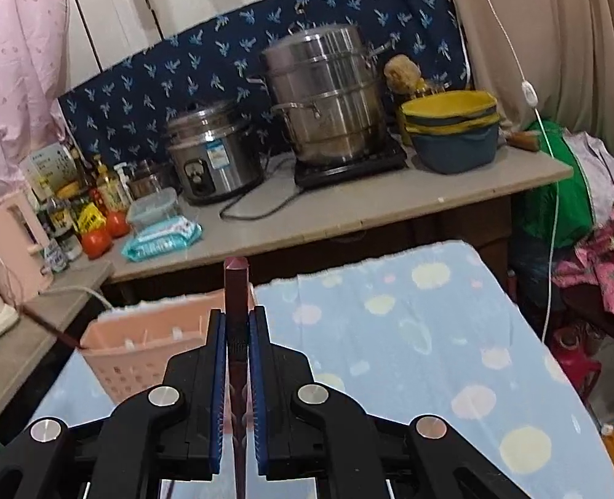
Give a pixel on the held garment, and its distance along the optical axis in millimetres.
The camera can't see the held garment from here.
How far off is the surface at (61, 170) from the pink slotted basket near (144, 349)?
approx. 1158 mm
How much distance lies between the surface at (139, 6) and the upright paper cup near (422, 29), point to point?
I'd need a view that shows the upright paper cup, and this one doesn't.
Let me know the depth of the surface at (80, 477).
approx. 57 mm
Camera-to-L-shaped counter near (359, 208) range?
approx. 772 mm
